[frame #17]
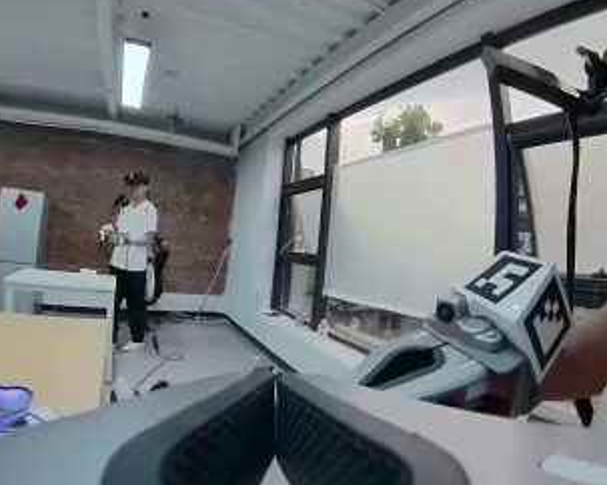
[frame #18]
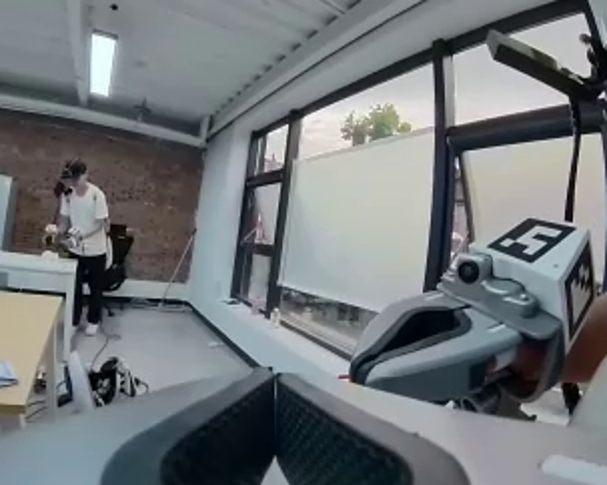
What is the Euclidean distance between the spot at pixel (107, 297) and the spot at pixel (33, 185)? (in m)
1.94

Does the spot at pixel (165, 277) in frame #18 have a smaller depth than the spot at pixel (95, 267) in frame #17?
No.

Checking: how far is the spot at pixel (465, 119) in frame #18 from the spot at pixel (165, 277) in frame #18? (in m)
4.42

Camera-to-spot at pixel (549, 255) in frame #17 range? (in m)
1.43

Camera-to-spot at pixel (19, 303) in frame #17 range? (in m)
2.57

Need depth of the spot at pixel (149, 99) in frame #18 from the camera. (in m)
3.57

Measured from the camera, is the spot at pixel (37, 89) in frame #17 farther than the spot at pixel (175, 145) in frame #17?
No.

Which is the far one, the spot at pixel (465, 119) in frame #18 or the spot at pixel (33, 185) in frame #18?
spot at pixel (33, 185) in frame #18

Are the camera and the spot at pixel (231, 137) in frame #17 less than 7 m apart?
Yes.

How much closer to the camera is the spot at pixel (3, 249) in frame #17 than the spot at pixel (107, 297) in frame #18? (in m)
1.34

